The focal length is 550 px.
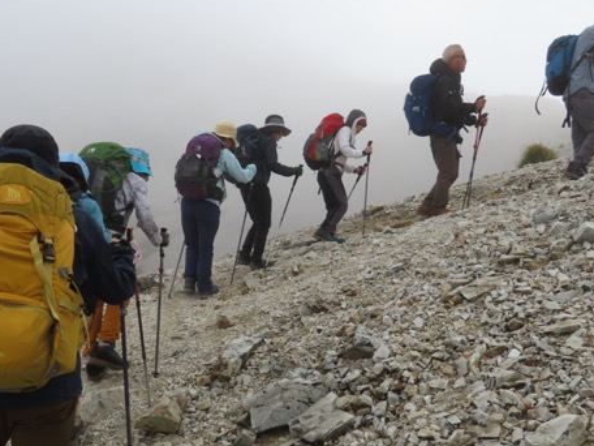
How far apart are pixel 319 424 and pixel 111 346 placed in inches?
144

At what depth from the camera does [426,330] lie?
5.86m

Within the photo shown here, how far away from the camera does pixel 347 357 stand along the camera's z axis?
581cm

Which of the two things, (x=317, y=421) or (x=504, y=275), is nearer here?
(x=317, y=421)

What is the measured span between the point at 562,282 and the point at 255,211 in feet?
20.4

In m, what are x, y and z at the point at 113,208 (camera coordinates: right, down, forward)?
(-2.51, -0.18, 7.58)

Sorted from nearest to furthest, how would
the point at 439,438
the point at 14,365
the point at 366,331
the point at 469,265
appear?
the point at 14,365 → the point at 439,438 → the point at 366,331 → the point at 469,265

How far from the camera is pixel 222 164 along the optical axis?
31.1 feet

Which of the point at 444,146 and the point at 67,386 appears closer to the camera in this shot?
the point at 67,386

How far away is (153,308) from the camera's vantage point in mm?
10597

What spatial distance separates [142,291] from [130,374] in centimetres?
515

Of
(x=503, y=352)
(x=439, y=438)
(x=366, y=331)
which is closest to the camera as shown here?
(x=439, y=438)

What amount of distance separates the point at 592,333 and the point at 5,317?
186 inches

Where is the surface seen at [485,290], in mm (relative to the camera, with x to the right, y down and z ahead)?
(2200, 800, 6339)

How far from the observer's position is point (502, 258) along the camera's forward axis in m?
7.19

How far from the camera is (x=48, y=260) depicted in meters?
2.97

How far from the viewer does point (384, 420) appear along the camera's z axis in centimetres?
463

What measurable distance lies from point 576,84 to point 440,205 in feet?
11.3

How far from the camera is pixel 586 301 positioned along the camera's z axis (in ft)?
18.1

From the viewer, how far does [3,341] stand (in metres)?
2.69

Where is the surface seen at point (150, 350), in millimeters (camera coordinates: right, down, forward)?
(-2219, 1939, 8133)

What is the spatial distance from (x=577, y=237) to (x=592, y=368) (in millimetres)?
2954

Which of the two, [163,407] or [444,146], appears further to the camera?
[444,146]
